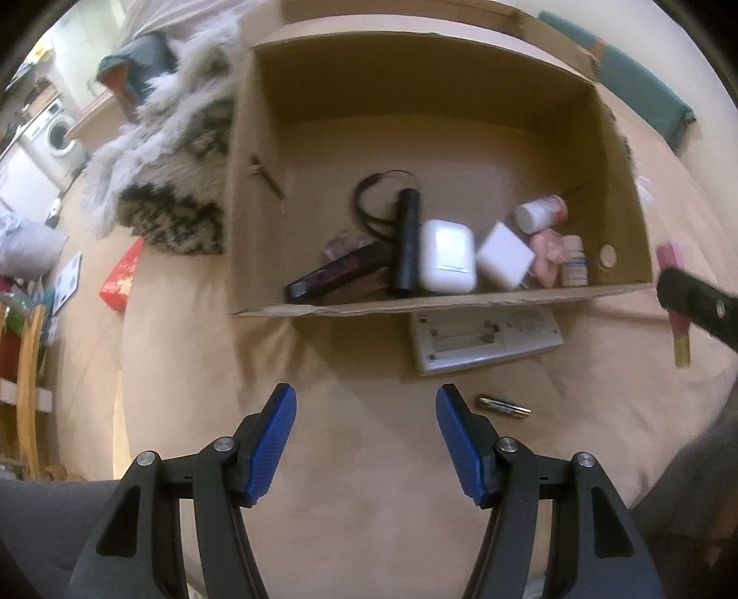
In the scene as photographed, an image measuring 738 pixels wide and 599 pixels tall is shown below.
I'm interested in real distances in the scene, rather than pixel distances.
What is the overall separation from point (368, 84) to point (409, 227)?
126 mm

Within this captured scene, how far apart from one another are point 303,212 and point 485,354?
176 mm

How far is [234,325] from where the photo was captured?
0.205 meters

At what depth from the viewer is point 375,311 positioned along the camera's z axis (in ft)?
0.407

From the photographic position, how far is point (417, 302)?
131 millimetres

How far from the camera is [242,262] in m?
0.130

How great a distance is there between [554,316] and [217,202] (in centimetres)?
29.8

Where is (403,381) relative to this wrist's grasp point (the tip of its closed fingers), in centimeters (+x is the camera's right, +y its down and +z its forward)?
(2.6, 1.2, 6.0)

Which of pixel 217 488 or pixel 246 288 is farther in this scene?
pixel 246 288

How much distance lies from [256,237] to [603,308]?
30.4 centimetres

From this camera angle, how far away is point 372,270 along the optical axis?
0.634ft

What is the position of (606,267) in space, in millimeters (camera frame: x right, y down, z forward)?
(211, -41, 181)

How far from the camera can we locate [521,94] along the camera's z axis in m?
0.165

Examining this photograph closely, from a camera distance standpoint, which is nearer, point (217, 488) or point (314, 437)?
point (217, 488)

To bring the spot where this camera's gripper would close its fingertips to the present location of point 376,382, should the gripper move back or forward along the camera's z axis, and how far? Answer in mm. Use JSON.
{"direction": "forward", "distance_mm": 60}

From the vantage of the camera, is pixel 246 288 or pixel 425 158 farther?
pixel 425 158

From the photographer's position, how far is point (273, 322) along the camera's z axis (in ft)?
0.675

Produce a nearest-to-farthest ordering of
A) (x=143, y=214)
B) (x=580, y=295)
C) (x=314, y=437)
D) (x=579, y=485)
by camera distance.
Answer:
(x=579, y=485) → (x=580, y=295) → (x=314, y=437) → (x=143, y=214)

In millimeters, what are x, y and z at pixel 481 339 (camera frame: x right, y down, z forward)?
(77, 17, 179)

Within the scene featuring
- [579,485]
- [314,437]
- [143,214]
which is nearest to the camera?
[579,485]

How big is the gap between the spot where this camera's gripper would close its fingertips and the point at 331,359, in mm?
70

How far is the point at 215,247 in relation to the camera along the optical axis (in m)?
0.231

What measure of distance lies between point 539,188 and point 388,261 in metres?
0.180

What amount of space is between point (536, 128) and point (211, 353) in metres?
0.377

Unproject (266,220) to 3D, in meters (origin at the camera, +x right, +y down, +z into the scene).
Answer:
(-0.066, -0.061, 0.171)

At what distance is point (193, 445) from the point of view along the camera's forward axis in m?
0.171

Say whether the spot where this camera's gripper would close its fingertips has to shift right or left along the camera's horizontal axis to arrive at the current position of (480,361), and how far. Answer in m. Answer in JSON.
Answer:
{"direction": "right", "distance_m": 0.078}
